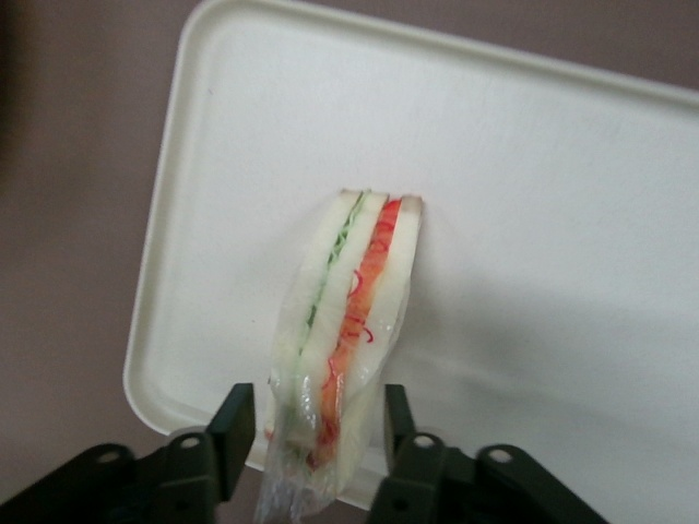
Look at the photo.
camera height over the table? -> 0.24 metres
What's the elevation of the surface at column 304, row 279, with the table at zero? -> 0.06 metres
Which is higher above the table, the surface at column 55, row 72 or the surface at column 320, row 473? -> the surface at column 320, row 473
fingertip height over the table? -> 0.09 metres
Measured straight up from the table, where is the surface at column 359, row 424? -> 0.08 metres
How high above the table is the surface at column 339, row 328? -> 0.08 metres
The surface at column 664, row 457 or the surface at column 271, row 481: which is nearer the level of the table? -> the surface at column 664, row 457
